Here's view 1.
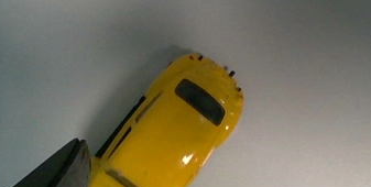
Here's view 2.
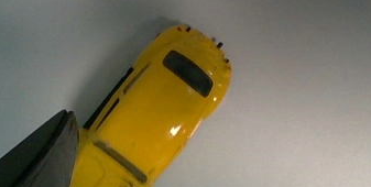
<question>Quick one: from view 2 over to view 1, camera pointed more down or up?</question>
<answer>up</answer>
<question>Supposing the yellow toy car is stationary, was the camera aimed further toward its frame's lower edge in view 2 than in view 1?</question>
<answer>yes</answer>
